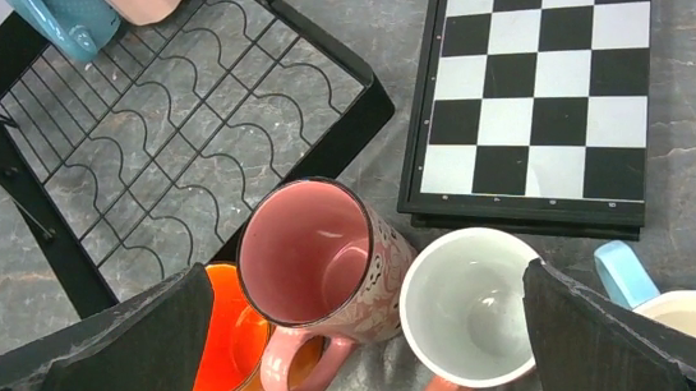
1. Is your hand currently to the left of the pink mug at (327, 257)?
no
2. In a straight line, is the orange cup within 60 cm of where the gripper's fingertips are?
yes
3. Picture the gripper moving 30 cm forward the way it points: would its fingertips end up short of the pink mug?
no
